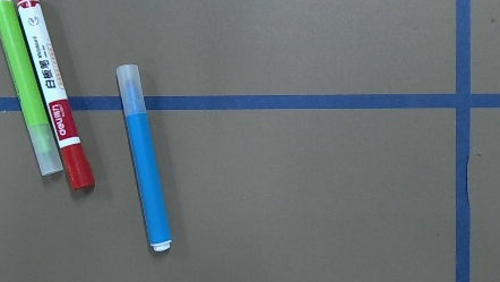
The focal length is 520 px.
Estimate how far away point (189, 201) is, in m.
0.38
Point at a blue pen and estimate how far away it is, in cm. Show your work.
Pixel: (129, 78)
Opposite edges: (125, 64), (162, 251)
Span in pixels = √((162 - 125)² + (251 - 64)²) = 191 px
Real span ≈ 13.4 cm
Depth = focal length × real span / span in pixels = 520 × 13.4 / 191 = 36.5 cm
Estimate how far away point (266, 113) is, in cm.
37.6
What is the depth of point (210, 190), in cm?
37.7
